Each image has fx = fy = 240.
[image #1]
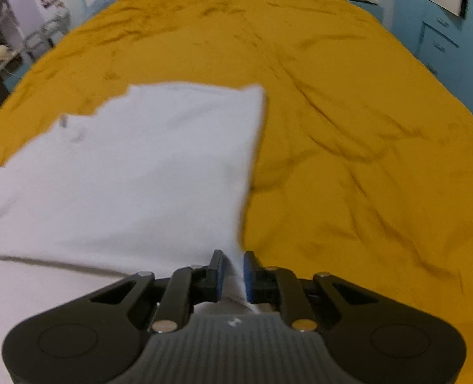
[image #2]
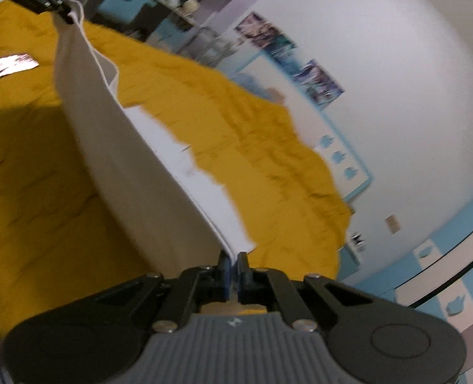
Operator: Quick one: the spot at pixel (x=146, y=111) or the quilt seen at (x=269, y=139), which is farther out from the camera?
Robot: the quilt seen at (x=269, y=139)
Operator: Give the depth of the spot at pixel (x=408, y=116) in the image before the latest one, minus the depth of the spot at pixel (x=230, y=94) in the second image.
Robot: -1243 mm
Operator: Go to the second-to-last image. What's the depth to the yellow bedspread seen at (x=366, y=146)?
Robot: 206 mm
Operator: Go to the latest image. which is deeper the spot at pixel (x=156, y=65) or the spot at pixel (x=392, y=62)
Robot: the spot at pixel (x=392, y=62)
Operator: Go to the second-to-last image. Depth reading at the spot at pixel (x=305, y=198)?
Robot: 188 mm
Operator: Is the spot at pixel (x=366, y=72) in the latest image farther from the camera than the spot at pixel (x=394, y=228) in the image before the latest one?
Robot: yes
